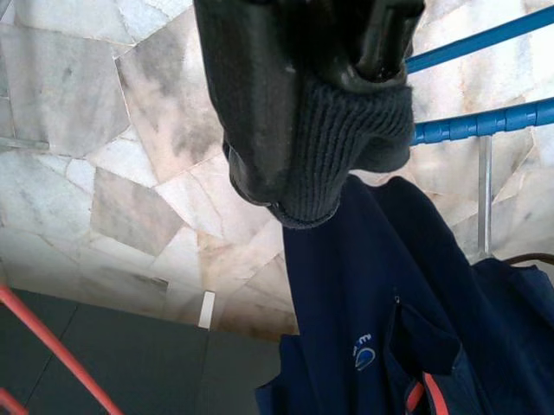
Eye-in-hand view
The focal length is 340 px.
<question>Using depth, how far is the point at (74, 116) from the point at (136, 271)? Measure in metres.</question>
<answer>0.549 metres.</answer>
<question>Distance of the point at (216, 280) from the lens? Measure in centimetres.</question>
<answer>120.9 centimetres.</answer>
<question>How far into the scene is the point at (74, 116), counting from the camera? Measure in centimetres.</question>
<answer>84.5 centimetres.</answer>
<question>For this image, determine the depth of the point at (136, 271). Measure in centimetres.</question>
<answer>117.7 centimetres.</answer>
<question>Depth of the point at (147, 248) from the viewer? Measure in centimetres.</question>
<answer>111.1 centimetres.</answer>
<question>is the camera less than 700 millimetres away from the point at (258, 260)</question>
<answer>No.</answer>
